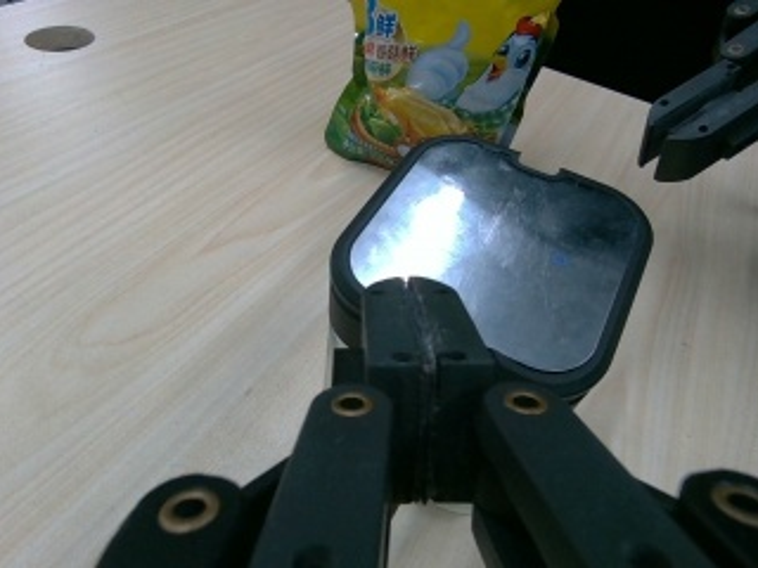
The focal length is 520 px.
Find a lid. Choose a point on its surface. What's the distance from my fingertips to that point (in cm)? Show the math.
Where the fingertips would meet: at (408, 318), depth ≈ 11.4 cm
Lid: at (529, 237), depth ≈ 13.6 cm
Ahead = object depth - fingertip depth = 13.6 - 11.4 = 2.2 cm
Right of the fingertips ≈ 3.4 cm
Down from the fingertips ≈ -2.0 cm
Straight-line distance = √(ahead² + right² + down²) = √(2.2² + 3.4² + (-2.0)²) = 4.5 cm
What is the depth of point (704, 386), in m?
0.233
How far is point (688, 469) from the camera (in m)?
0.204
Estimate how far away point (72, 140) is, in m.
0.308
